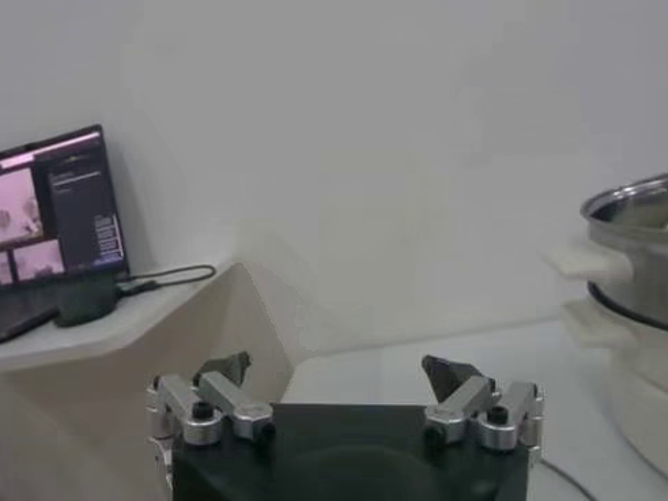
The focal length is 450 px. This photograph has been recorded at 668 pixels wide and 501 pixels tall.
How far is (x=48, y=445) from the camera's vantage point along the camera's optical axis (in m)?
0.887

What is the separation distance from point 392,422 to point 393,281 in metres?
0.566

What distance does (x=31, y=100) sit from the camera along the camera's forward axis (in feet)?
2.443

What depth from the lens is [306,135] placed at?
2.292 ft

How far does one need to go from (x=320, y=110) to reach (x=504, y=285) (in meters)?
0.392

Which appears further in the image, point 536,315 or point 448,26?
point 536,315

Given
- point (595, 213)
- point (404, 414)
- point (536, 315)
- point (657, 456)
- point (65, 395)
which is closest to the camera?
point (404, 414)

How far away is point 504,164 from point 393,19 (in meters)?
0.265

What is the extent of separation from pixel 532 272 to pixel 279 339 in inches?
16.70

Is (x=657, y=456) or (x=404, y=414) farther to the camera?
(x=657, y=456)

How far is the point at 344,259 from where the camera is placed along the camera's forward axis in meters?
0.729

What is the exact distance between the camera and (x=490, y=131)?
0.665 meters

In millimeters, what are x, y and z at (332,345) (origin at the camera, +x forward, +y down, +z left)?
(761, 160, 3)

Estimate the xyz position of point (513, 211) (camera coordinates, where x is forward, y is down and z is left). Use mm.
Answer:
(683, -59, -271)

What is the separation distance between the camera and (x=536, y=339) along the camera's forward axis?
654mm

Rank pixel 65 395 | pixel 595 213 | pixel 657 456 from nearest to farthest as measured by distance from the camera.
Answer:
pixel 657 456
pixel 595 213
pixel 65 395

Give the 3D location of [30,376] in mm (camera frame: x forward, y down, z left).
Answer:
(858, 248, 600)

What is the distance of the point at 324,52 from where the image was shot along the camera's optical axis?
26.44 inches

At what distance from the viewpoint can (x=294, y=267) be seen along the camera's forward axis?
0.743 metres

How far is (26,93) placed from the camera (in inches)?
29.25

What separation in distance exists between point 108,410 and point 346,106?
718 millimetres

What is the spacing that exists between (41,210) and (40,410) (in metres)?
0.420
